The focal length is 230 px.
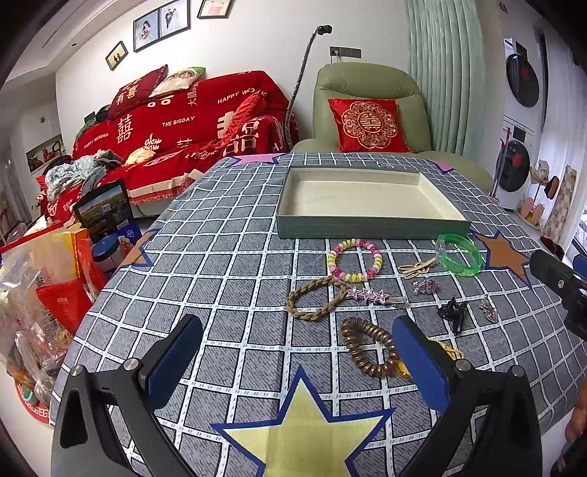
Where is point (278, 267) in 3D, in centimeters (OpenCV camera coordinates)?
(-2.0, 1.9, 26.1)

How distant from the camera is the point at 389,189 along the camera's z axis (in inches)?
16.28

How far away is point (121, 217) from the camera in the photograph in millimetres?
519

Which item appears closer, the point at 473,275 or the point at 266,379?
the point at 266,379

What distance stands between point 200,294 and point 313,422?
172 mm

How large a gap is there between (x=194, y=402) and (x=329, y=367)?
0.11m

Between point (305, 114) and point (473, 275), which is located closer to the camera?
point (473, 275)

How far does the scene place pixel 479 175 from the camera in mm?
733

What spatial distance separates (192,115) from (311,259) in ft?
5.68

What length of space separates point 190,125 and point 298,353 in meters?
1.81

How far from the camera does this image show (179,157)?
107.7cm

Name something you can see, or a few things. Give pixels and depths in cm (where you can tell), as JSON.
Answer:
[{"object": "pastel bead bracelet", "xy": [354, 259]}, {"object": "brown coil bracelet", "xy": [369, 347]}, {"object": "empty grey-green tray", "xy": [371, 228], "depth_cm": 28.0}, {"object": "red sofa", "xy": [176, 125], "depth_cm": 139.9}, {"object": "green bangle", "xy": [459, 254]}, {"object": "braided tan bracelet", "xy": [316, 297]}]

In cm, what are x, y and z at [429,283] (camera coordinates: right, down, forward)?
(14.9, 3.6, 22.1)

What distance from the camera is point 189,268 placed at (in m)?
0.26

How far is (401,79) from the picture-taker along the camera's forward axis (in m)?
1.06

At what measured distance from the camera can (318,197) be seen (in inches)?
15.16

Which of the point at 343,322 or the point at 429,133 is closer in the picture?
the point at 343,322

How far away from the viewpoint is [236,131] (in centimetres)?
94.7
